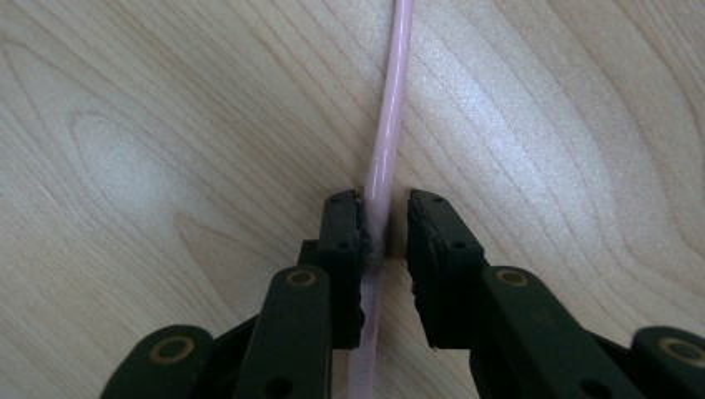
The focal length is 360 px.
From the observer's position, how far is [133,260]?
4.61 inches

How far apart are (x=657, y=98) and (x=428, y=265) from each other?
0.086 m

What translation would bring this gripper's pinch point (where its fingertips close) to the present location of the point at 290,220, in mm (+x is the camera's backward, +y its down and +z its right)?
(0, 0, -28)

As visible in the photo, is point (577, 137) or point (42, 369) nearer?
point (577, 137)

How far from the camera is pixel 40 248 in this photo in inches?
4.64

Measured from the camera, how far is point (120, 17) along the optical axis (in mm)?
103

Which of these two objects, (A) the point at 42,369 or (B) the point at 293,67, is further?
(A) the point at 42,369

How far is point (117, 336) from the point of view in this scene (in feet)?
0.402

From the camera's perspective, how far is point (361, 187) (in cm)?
10.8

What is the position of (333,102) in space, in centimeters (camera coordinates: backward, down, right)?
(-10.6, -2.8, -0.5)

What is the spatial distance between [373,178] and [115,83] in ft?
0.269

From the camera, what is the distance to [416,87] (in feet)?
0.341

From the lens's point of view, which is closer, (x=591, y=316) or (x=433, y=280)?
(x=433, y=280)

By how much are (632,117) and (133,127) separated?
0.482 feet

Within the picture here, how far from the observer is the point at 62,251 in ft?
0.386

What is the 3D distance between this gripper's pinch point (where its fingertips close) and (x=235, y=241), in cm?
4.6

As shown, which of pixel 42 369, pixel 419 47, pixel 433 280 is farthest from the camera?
pixel 42 369

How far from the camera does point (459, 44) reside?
10.1 centimetres

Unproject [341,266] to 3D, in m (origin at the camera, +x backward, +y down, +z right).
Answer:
(-0.071, 0.013, -0.002)

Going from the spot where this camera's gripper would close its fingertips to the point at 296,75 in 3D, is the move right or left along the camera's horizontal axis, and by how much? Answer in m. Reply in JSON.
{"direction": "left", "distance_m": 0.025}

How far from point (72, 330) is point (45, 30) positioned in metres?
0.096

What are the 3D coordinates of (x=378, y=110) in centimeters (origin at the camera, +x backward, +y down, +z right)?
(-10.6, -2.6, 0.8)

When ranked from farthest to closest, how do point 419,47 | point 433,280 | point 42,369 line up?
point 42,369
point 419,47
point 433,280

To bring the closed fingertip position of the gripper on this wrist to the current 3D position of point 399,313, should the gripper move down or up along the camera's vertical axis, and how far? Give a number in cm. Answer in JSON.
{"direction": "down", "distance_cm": 3.0}

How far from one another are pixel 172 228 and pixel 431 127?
0.284ft

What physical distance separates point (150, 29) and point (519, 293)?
0.384ft

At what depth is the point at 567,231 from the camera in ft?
0.360
